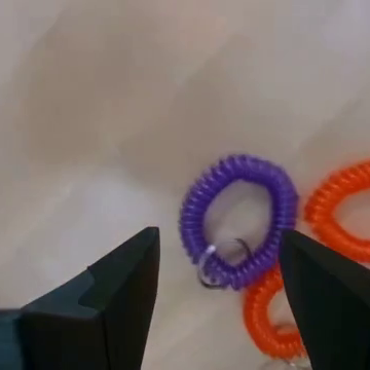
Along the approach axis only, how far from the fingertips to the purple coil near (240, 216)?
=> The purple coil near (240, 216) is 3.3 centimetres ahead.
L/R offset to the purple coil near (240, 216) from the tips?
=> It's 0.8 centimetres to the right.
